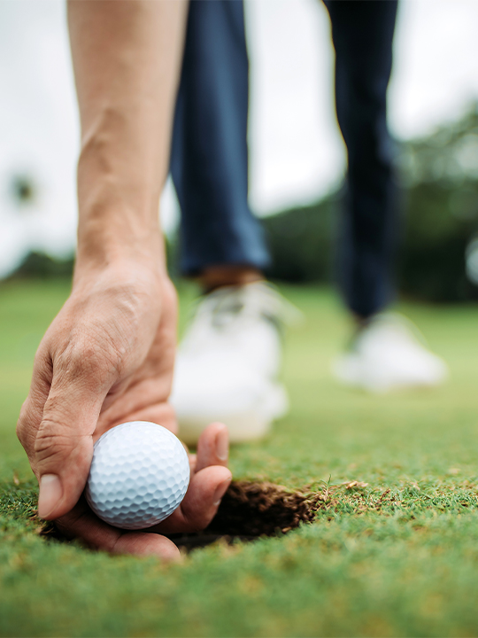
the golf ball at (x=137, y=475) width - 4 cm
measured depth of the golf ball at (x=137, y=475) - 31 cm
